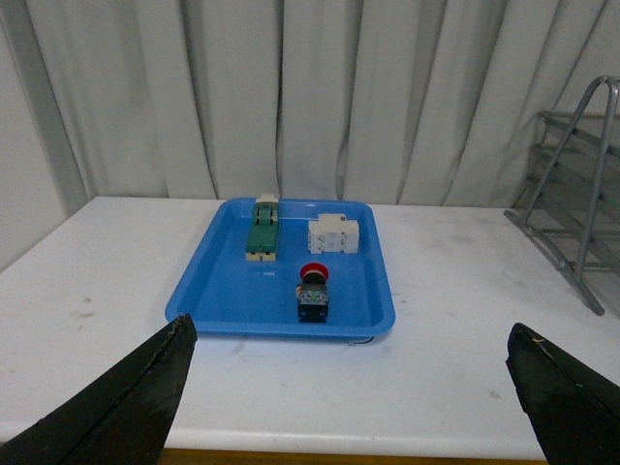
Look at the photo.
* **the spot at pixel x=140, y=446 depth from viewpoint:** 3 inches
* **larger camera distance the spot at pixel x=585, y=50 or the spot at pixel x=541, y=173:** the spot at pixel x=541, y=173
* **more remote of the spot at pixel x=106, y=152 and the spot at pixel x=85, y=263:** the spot at pixel x=106, y=152
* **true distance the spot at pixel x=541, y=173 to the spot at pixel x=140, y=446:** 30 inches
